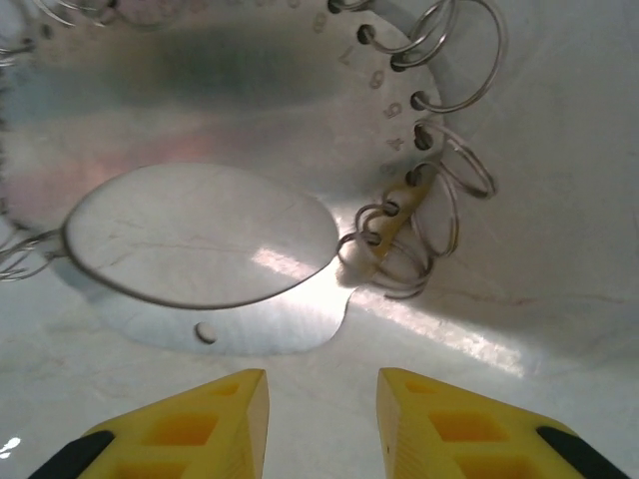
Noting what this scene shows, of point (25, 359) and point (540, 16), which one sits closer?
point (540, 16)

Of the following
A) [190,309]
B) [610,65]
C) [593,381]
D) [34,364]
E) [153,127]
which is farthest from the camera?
[34,364]

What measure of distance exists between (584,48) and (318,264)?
0.08 meters

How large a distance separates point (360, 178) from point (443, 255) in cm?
2.9

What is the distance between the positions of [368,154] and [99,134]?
9.1 centimetres

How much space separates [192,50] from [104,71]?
34 millimetres

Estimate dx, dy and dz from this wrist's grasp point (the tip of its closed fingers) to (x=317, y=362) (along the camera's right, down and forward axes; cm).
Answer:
(-0.1, 0.5, 3.6)

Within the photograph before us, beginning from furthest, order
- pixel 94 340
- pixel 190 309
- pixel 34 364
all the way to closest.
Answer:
pixel 34 364, pixel 94 340, pixel 190 309

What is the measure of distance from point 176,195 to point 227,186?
2.0 cm

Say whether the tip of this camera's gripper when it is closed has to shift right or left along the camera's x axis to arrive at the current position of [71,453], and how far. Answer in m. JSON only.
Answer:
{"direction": "left", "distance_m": 0.038}

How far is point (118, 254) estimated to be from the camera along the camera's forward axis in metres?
0.15

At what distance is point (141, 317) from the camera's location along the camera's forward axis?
15.3cm

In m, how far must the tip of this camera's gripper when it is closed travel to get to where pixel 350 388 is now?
0.04

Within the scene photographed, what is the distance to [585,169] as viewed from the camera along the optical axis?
83 millimetres

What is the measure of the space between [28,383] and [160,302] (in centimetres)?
12.2

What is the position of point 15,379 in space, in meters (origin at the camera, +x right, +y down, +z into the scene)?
(-0.161, 0.075, 0.209)

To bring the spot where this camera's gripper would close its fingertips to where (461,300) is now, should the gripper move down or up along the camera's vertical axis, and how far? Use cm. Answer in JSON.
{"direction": "up", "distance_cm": 1.9}

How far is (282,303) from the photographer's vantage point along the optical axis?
12.5cm

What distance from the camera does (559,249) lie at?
90 mm

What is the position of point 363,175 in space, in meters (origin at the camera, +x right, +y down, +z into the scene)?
(0.013, -0.017, 0.101)

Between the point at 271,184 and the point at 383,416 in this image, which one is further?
the point at 271,184

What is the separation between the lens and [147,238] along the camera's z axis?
0.14m

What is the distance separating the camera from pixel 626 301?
89 millimetres

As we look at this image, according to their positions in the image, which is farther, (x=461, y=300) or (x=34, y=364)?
(x=34, y=364)

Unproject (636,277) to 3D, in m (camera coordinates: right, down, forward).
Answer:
(0.072, 0.008, 0.086)

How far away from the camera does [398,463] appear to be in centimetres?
7.2

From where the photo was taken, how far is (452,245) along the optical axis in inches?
3.90
